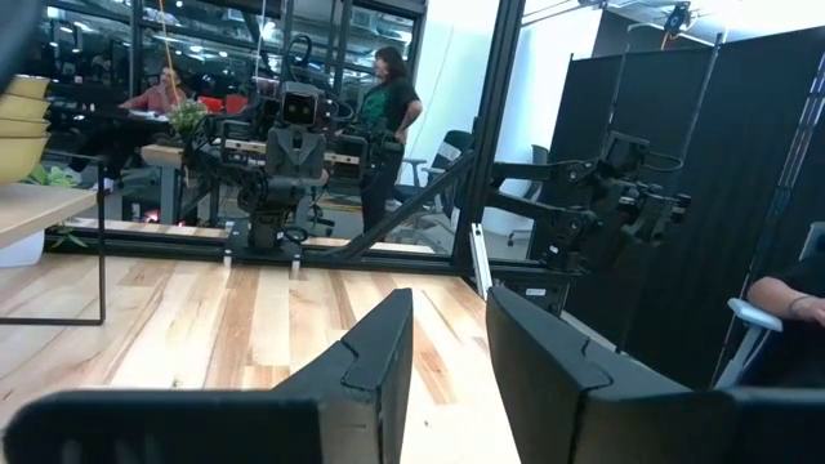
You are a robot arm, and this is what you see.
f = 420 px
Query: With depth held fixed, what translation aligns the gripper with the bowl at pixel (21, 148)? I need it in inches.
Result: 13.1 inches left, then 0.3 inches up
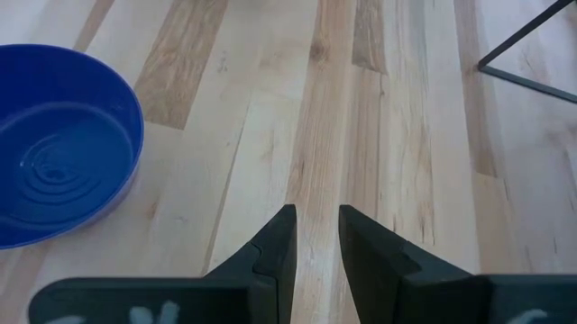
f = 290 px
Query: With depth held fixed, what translation aligns the gripper with the blue bowl at pixel (70, 112)? I need it in inches.
Result: 6.5 inches left, then 0.7 inches up
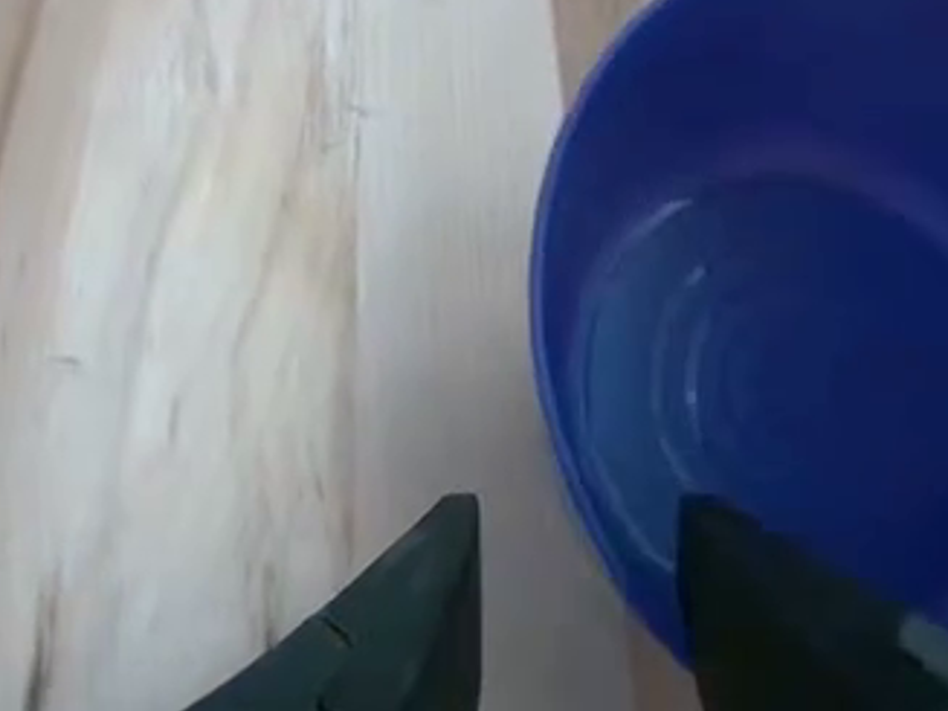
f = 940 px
Query: With depth held fixed, what translation aligns the gripper with the blue bowl at pixel (934, 314)? I need it in inches.
Result: 2.4 inches right, then 0.4 inches up
